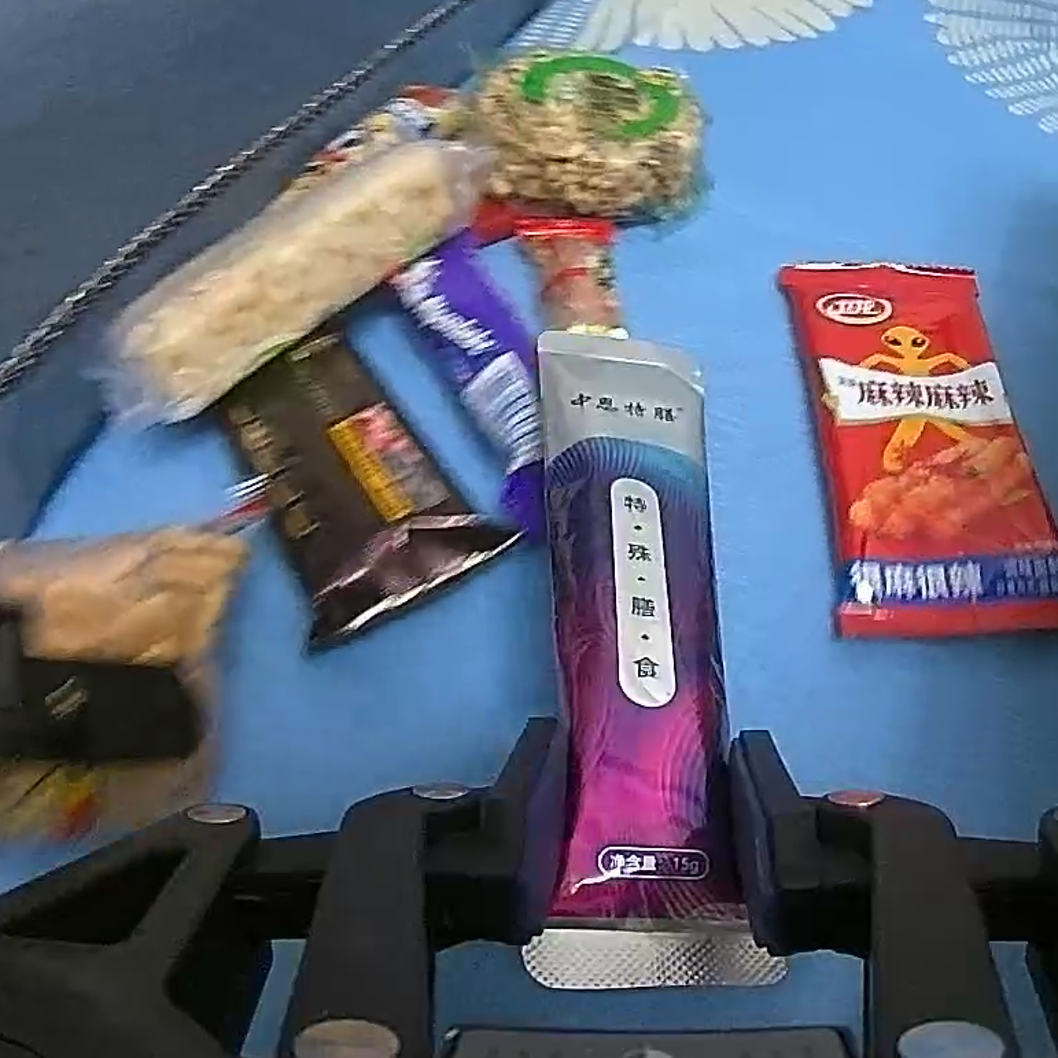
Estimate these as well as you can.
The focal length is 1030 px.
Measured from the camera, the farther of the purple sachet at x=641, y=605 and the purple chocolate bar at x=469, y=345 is the purple chocolate bar.
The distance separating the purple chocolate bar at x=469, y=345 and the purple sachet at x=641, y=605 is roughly 13 cm.
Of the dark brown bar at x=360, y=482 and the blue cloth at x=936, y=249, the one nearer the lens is the dark brown bar.
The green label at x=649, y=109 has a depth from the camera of 35 cm.
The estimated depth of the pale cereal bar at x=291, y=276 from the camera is 26 cm.
